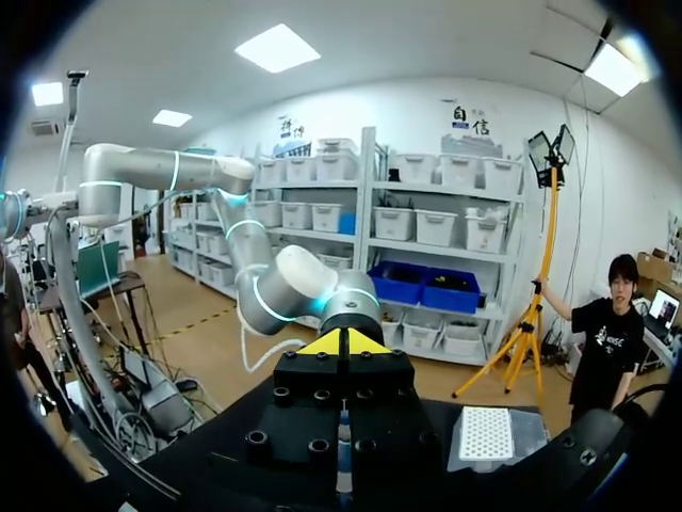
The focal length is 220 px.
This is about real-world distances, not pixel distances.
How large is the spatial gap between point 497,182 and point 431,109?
1053 mm

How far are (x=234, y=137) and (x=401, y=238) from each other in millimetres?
2968

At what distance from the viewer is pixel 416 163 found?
149.0 centimetres

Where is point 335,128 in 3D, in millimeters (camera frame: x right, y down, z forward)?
(-111, -1297, 2175)

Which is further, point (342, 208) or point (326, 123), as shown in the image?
point (326, 123)

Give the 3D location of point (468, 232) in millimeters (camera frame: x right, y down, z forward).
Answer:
(809, -114, 1325)

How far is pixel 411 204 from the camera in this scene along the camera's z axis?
6.078 feet

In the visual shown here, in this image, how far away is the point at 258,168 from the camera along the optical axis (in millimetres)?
2084

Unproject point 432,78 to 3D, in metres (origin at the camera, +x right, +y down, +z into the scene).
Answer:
(0.875, -1.724, 1.661)

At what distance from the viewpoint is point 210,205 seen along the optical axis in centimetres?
254.2

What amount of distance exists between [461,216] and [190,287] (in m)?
3.458

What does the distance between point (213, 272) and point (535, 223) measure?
3.656m

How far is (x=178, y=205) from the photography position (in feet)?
9.808

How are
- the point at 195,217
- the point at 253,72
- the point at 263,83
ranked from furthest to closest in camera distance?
1. the point at 195,217
2. the point at 263,83
3. the point at 253,72

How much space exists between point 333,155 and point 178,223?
3449 millimetres

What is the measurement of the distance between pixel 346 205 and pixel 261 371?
1637 millimetres

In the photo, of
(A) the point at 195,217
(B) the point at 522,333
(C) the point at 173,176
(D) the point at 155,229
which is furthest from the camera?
(D) the point at 155,229

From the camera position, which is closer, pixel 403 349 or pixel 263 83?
pixel 403 349

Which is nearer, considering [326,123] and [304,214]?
[304,214]

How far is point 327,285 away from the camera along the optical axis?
1.196 feet

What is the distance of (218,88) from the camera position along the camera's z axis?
1.940 meters

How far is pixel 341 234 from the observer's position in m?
1.751

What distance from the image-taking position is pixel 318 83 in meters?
2.075
